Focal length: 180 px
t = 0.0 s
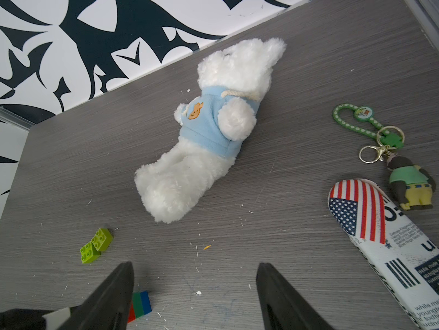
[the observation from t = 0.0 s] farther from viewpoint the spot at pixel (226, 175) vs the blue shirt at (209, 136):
the spot at pixel (226, 175)
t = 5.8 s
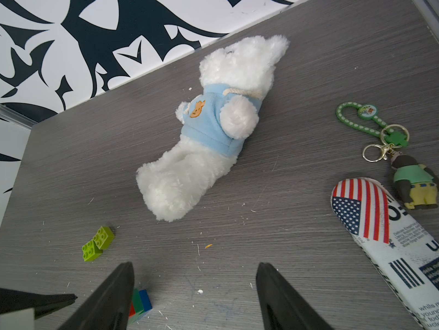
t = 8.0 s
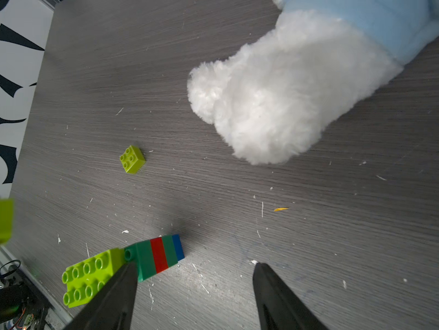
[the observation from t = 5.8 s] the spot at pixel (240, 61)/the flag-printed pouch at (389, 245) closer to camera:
the flag-printed pouch at (389, 245)
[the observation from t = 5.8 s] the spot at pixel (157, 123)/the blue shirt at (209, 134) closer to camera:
the blue shirt at (209, 134)
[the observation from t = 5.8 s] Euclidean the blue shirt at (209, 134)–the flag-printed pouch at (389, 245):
23.6cm
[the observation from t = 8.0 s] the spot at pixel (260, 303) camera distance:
9.3cm
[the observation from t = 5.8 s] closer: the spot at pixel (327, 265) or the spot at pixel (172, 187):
the spot at pixel (172, 187)
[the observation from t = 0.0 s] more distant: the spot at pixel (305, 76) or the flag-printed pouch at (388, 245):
the spot at pixel (305, 76)
